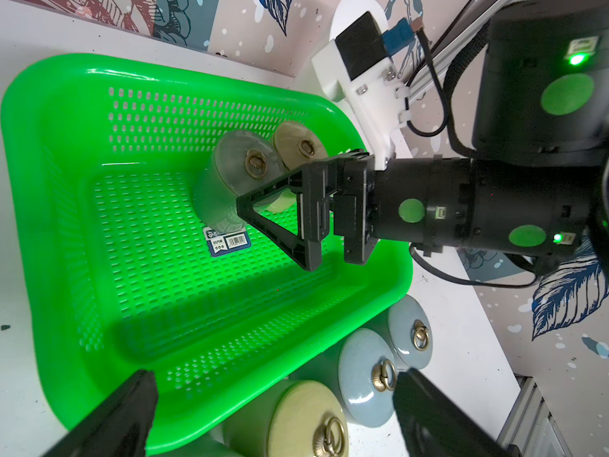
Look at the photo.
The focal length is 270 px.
Operator: what depth is the surface at (307, 334) at
No need to be exact.
Robot: 9 inches
Operator: Checking: how far is the surface at (81, 303) from the surface at (159, 136)? No need to be exact.
Robot: 7 inches
Operator: Report the depth value at the surface at (576, 144). No need to be exact.
Robot: 5 inches
Operator: Is the surface at (81, 303) more remote from the camera than the surface at (538, 312)? Return a boolean.
Robot: False
Operator: Where along the depth axis is the surface at (159, 136), counting from the camera? No need to be exact.
Robot: 10 inches
